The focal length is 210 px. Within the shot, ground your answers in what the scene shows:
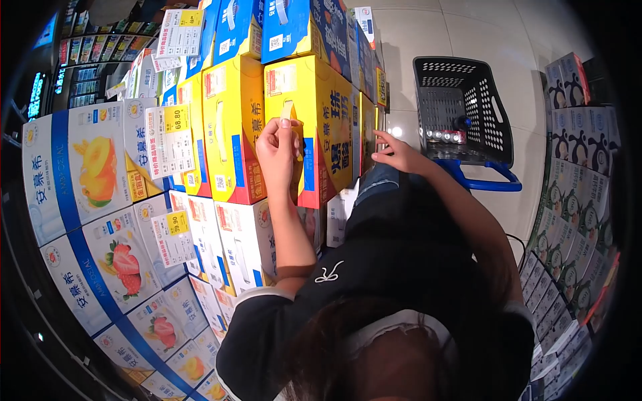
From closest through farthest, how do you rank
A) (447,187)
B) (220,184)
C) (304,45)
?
(304,45)
(447,187)
(220,184)

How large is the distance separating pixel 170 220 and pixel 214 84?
0.335 meters

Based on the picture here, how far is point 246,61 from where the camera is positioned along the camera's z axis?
28.2 cm

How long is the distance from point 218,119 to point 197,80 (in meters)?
0.116

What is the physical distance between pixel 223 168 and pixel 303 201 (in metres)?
0.160

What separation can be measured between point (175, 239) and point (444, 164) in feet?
2.669

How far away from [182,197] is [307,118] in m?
0.367

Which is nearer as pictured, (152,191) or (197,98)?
(197,98)

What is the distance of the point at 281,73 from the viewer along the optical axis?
0.310 m

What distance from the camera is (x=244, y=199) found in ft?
1.139

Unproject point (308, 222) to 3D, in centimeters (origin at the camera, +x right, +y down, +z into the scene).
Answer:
(-0.9, 6.7, 58.3)

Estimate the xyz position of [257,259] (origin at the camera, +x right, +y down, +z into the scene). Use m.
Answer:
(-0.109, 0.121, 0.388)

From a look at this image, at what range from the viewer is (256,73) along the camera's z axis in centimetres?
31.6

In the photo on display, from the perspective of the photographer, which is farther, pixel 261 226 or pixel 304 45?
pixel 261 226

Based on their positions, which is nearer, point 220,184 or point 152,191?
point 220,184

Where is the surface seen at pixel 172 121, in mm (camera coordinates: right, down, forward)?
(-288, -160, 331)

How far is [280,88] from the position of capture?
1.048 feet

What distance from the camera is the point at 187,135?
0.361 meters

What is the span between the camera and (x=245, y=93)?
0.299m

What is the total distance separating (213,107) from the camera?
0.320m

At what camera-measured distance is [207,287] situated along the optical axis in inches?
20.26

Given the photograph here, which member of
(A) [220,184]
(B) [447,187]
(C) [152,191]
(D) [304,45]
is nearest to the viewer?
(D) [304,45]

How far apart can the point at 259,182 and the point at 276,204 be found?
0.062 m
